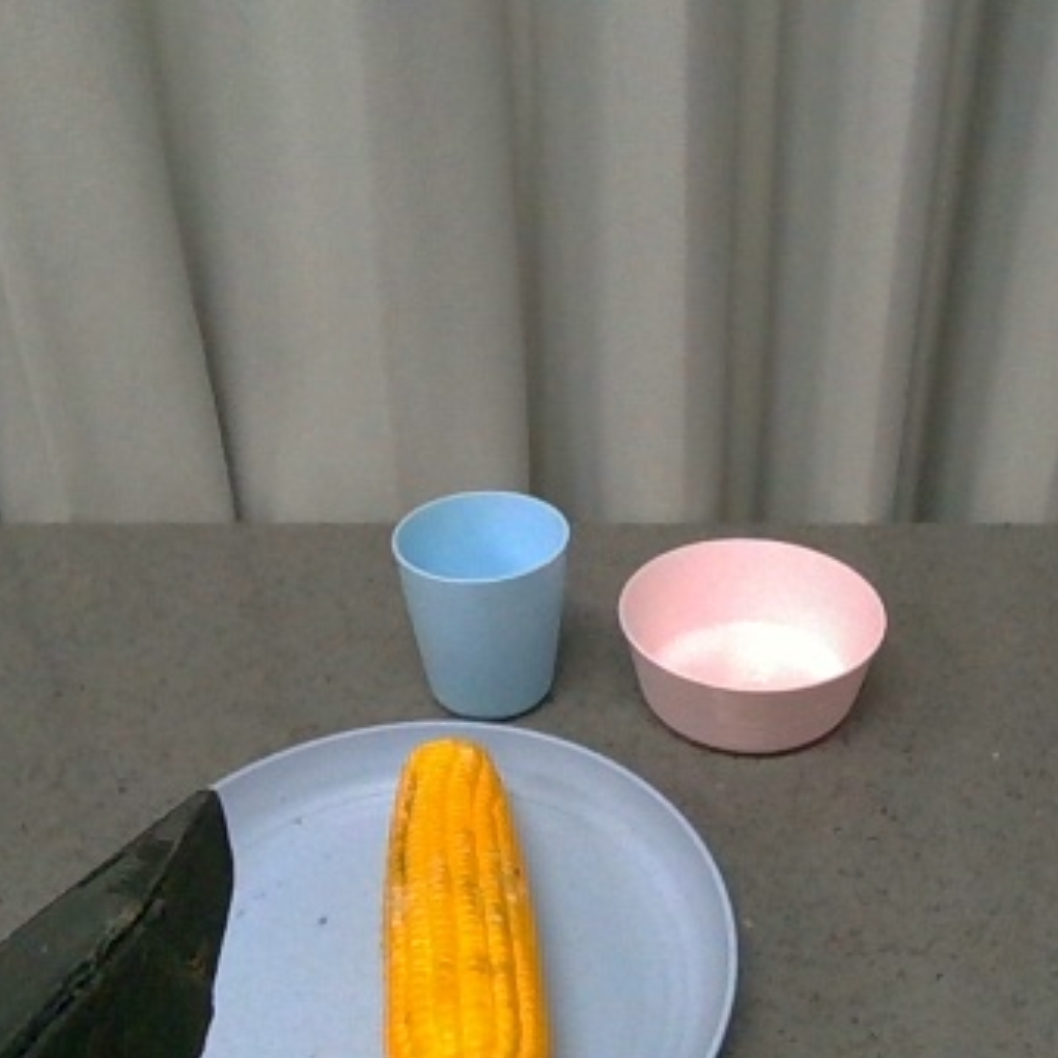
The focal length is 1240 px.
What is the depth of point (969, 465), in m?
0.723
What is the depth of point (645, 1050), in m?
0.398
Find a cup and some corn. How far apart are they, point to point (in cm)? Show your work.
Cup: pixel (511, 530), depth ≈ 57.9 cm
Corn: pixel (465, 978), depth ≈ 37.3 cm
Difference across the image ≈ 13.8 cm
Depth difference = 57.9 − 37.3 = 20.6 cm
Distance = √(difference across the image² + depth difference²) = √(13.8² + 20.6²) = 24.8 cm
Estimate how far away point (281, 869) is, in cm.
47.2
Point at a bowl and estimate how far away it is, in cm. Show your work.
Location: (754, 636)
Opposite edges: (630, 645), (879, 645)
Apparent size = 879 − 630 = 249 px
Physical size ≈ 11.3 cm
Depth = focal length × physical size ÷ apparent size = 1240 × 11.3 ÷ 249 = 56.3 cm
